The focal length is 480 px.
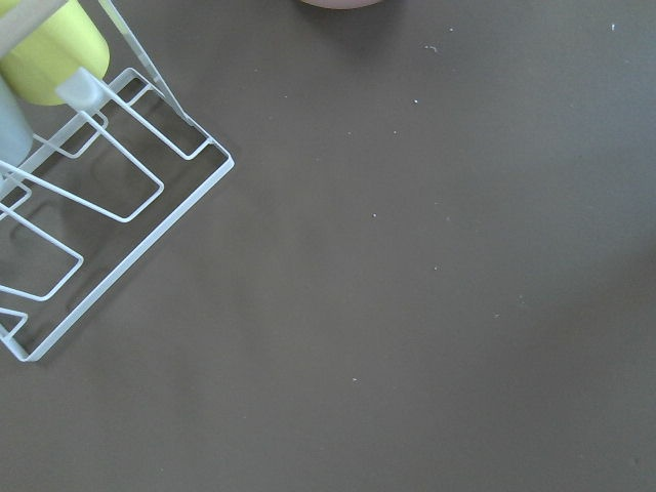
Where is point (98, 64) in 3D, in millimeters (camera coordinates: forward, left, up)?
(338, 163, 131)

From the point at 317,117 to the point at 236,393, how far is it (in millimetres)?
240

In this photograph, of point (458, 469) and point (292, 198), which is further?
point (292, 198)

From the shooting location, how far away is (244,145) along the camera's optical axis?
41.4cm

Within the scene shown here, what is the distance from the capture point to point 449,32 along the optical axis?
433 mm

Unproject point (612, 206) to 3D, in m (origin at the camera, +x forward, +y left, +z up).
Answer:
(0.393, -0.235, 0.035)

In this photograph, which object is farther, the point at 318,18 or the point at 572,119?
the point at 318,18

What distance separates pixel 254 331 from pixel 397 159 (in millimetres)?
187

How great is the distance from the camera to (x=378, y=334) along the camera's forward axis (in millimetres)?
375

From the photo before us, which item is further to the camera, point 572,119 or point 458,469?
point 572,119

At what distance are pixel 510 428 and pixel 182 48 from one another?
16.75 inches

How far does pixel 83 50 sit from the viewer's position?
0.320m

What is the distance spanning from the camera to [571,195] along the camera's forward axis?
0.396 metres

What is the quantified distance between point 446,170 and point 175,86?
25.1 centimetres

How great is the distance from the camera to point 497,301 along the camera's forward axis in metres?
0.378

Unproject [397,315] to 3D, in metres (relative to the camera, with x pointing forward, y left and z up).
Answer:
(0.378, -0.054, -0.053)

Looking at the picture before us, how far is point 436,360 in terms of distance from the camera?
370mm

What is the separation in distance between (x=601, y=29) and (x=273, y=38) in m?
0.298

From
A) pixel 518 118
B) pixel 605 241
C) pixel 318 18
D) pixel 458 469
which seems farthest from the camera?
pixel 318 18

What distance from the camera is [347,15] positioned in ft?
1.442

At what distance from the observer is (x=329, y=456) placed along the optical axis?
0.357 metres

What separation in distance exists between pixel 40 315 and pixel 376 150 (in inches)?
12.17

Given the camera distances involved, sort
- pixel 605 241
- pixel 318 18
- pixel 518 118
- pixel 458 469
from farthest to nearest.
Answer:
pixel 318 18 > pixel 518 118 > pixel 605 241 > pixel 458 469
